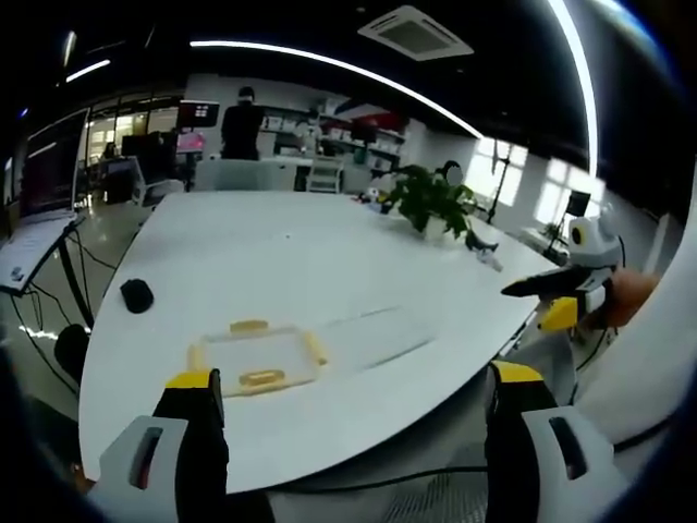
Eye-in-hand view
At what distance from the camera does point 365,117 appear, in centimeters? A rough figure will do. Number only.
474
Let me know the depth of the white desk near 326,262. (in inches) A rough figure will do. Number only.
24
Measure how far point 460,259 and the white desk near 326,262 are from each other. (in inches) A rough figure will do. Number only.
21
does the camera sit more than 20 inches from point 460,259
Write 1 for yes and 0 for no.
1
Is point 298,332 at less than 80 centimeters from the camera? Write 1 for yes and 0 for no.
1
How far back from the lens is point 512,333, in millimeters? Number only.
469
